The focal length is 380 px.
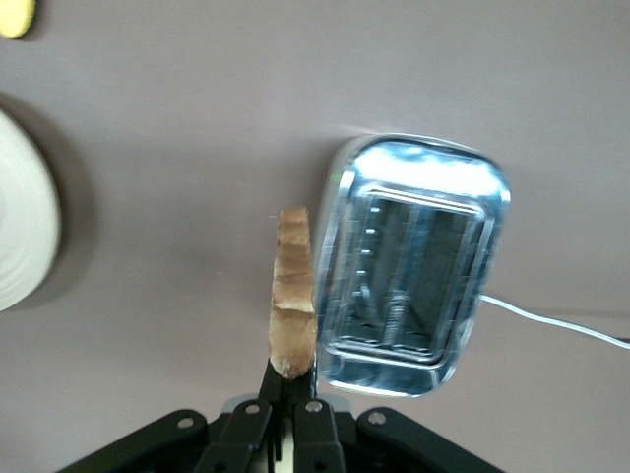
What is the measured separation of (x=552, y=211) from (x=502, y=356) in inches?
8.92

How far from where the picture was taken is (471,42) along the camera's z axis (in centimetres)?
46.4

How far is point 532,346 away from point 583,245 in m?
0.165

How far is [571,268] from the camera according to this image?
0.539m

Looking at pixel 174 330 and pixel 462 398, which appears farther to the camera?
pixel 462 398

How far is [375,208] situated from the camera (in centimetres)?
33.9

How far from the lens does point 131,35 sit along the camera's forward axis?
0.456 meters

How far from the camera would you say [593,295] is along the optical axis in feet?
1.804

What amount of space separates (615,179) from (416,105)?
291 mm

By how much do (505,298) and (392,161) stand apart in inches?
13.61

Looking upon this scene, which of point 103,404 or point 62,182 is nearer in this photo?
point 62,182

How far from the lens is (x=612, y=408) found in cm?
59.9

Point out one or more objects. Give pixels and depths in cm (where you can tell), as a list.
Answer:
- white cord [553, 322]
- toast [293, 294]: 17.4 cm

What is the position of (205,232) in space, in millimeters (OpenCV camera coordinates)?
(-153, -8, 519)

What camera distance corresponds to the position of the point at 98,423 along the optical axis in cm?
59.2

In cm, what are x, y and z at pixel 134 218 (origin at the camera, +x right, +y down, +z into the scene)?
(-24.7, -2.7, 51.3)

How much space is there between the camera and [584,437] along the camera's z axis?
2.007 ft
